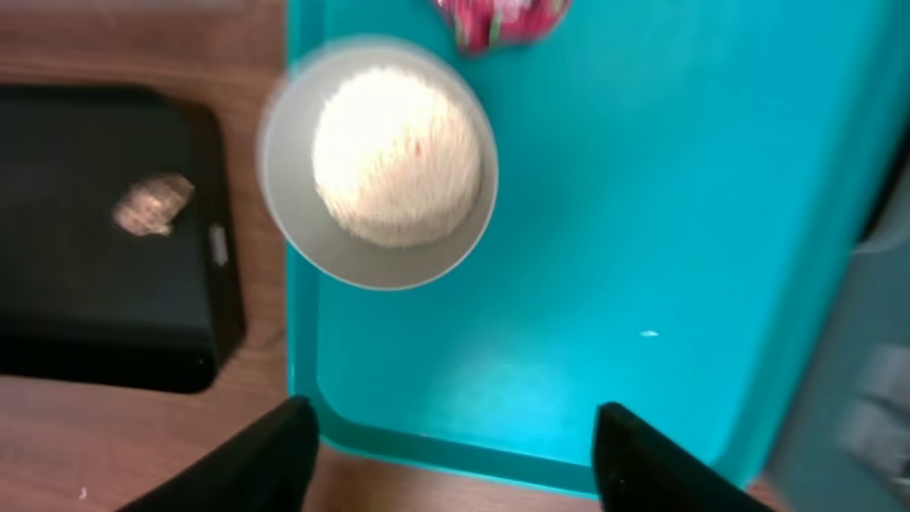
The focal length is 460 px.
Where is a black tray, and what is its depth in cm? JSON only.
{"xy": [100, 285], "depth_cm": 32.4}
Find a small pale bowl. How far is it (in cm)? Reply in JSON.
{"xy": [377, 164], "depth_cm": 25.5}
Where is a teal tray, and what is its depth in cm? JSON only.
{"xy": [640, 214], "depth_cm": 25.3}
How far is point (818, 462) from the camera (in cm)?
24.2
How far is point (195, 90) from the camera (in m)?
0.27
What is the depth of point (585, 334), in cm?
27.9
